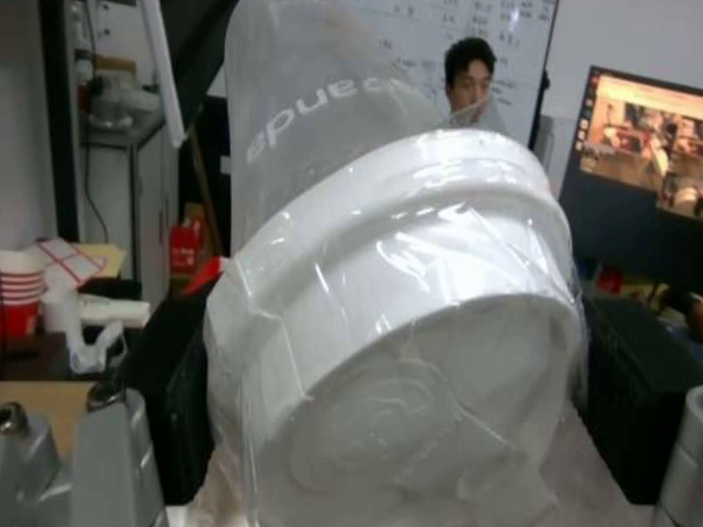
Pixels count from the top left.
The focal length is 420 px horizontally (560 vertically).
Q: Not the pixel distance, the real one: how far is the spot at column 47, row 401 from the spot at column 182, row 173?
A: My estimate is 2.054 metres.
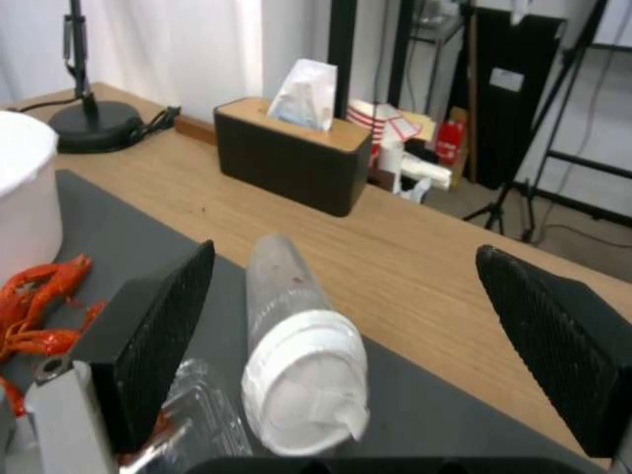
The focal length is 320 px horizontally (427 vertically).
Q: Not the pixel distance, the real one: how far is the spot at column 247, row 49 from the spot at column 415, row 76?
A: My estimate is 1.066 metres.
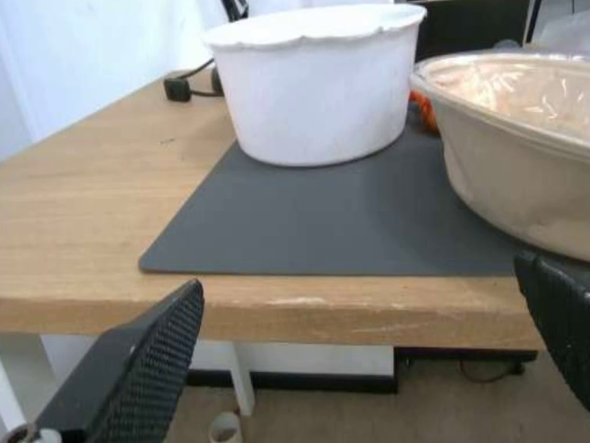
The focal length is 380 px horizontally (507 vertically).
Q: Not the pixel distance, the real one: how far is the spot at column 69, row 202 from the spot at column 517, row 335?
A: My estimate is 0.388 metres.
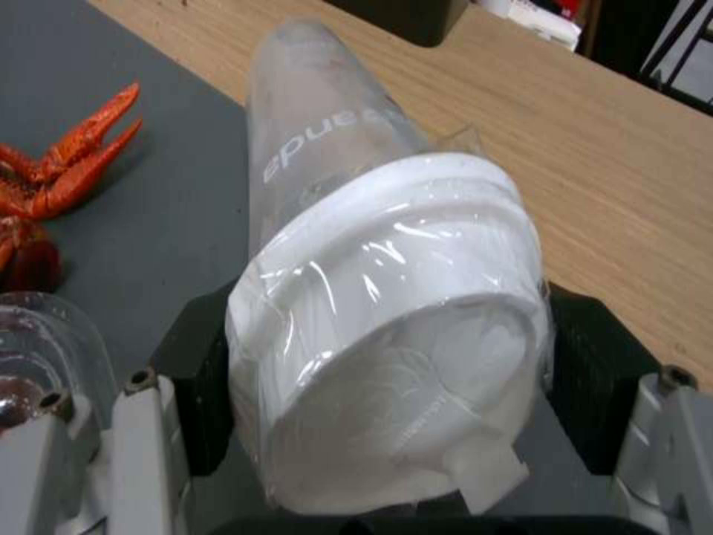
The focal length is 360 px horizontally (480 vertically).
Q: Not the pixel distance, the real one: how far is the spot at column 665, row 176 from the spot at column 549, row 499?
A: My estimate is 0.214 metres.
